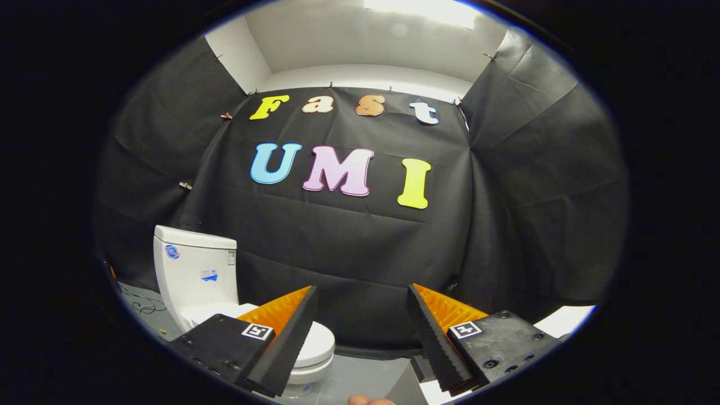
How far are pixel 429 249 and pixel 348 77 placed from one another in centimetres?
179.3

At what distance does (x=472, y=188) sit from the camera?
0.912m

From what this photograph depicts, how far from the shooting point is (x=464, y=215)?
88.6 centimetres

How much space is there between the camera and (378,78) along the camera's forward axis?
130.4cm

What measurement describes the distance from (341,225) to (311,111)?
1.014 m

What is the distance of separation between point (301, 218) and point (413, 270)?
63.2 centimetres

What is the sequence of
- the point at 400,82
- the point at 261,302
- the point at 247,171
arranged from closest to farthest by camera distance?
the point at 261,302, the point at 247,171, the point at 400,82

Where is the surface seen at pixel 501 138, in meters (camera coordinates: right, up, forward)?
(0.677, 0.406, 0.660)

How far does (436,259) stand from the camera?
2.766ft

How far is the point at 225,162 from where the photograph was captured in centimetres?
100.9

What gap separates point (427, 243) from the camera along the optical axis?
2.834ft

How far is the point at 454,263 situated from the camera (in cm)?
84.0

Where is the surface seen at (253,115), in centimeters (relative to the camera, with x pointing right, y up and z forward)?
(-95.0, 92.3, 115.7)

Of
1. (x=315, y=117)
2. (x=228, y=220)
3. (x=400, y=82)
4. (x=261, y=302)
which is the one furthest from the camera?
(x=400, y=82)

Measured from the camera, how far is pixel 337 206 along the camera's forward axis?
923 millimetres

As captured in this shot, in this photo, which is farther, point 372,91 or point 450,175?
point 372,91

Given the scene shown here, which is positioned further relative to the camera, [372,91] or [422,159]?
[372,91]

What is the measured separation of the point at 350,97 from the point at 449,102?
83.0cm

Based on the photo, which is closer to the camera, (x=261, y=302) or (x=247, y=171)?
(x=261, y=302)

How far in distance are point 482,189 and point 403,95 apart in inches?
40.85

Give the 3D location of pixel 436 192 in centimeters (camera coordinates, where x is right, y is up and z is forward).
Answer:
(38.4, 10.7, 93.9)

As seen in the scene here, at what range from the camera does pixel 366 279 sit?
0.812 m

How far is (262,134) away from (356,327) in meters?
1.516
